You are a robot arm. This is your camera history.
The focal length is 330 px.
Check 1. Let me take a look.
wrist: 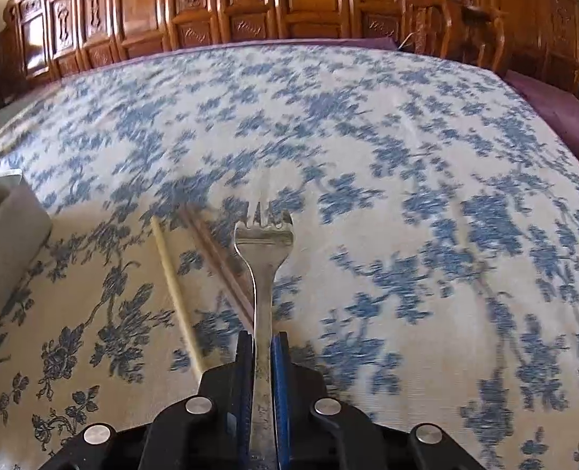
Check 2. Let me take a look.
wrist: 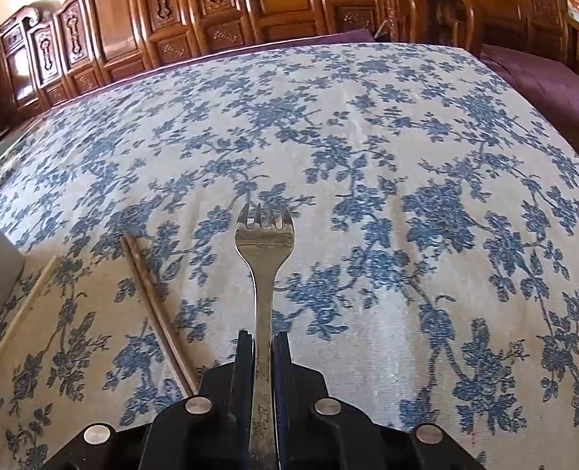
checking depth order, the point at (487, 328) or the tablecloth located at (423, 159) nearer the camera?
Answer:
The point at (487, 328).
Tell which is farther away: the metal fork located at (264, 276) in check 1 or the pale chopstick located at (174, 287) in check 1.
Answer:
The pale chopstick.
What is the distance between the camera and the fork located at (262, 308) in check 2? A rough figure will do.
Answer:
13 cm.
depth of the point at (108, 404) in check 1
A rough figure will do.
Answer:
13 cm.
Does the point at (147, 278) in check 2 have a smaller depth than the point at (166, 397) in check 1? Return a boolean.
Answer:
False
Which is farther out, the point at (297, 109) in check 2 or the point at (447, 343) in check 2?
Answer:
The point at (297, 109) in check 2.
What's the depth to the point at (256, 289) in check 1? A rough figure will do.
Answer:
13 cm.
